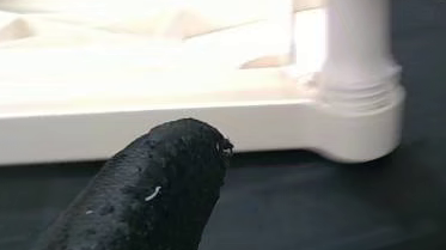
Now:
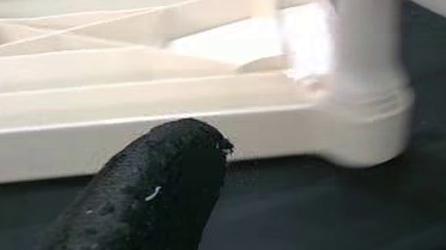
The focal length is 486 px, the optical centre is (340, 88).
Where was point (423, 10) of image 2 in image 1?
out of view
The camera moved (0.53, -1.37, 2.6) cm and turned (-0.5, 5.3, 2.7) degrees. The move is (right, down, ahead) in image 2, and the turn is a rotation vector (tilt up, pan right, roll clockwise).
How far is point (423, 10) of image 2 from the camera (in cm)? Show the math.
In image 1: out of view, so can't triangulate
Depth: about 54.5 cm
